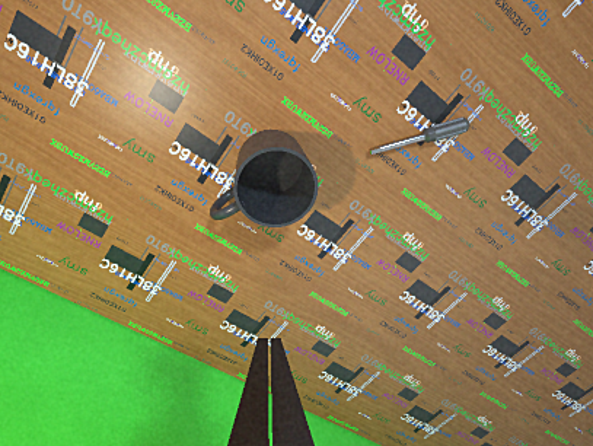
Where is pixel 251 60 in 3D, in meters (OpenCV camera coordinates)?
(-0.044, -0.157, 0.325)

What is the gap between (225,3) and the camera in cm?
30.2

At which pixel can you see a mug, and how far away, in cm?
[270, 181], 37.4 cm

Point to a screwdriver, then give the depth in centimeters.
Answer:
(427, 134), 36.3 centimeters

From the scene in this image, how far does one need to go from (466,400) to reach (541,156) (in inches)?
15.33

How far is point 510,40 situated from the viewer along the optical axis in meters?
0.349

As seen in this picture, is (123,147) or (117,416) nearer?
(123,147)

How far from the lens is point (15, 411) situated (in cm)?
37.9

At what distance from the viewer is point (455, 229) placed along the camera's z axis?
0.433 m

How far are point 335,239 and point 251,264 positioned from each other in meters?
0.107

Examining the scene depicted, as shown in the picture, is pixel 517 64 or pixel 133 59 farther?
pixel 517 64

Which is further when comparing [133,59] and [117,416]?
[117,416]

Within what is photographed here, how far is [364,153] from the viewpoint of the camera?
379 mm

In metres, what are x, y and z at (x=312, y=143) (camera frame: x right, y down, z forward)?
(0.016, -0.085, 0.367)

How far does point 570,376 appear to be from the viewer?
572mm

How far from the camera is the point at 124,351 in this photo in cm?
53.4

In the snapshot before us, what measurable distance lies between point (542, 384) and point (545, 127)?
412mm

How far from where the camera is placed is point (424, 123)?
0.373 metres

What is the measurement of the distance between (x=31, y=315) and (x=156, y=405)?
228mm
